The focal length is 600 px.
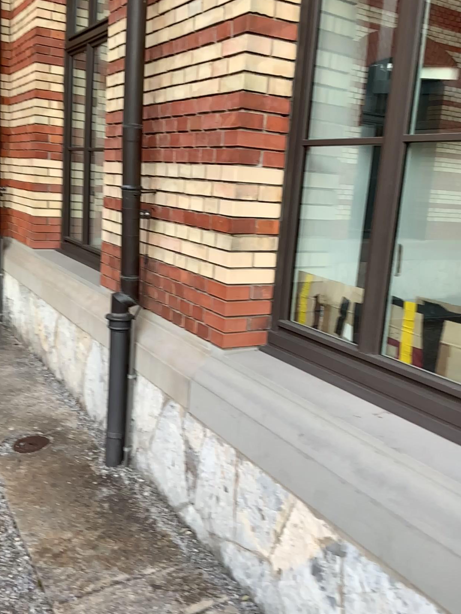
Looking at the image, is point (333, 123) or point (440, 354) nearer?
point (440, 354)

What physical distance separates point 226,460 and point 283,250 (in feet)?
2.98

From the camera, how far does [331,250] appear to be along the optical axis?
2843 millimetres

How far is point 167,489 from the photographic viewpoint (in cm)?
284

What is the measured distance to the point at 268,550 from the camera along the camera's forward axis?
2131mm

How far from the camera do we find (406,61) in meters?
2.14

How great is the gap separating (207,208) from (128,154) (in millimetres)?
603

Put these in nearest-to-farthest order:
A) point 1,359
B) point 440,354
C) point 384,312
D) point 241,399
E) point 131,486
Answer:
1. point 440,354
2. point 384,312
3. point 241,399
4. point 131,486
5. point 1,359

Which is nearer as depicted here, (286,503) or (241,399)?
(286,503)

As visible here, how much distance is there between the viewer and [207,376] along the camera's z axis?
254 centimetres

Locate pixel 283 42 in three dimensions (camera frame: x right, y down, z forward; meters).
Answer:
(0.21, -1.08, 2.40)

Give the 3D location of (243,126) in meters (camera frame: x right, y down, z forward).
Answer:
(0.05, -0.75, 2.46)

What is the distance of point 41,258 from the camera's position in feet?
15.6

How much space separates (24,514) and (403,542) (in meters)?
1.80

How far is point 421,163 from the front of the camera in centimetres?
256

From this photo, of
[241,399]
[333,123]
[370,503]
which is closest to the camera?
[370,503]

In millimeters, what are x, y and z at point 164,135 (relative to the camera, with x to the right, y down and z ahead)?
(-320, -838, 2885)

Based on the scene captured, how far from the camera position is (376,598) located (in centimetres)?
170

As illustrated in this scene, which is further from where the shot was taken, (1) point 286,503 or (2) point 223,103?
(2) point 223,103

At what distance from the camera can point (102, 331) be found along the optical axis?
12.0 ft

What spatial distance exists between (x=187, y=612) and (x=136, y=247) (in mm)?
1726

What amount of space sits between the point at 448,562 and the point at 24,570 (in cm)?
166

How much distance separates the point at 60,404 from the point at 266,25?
2665 millimetres
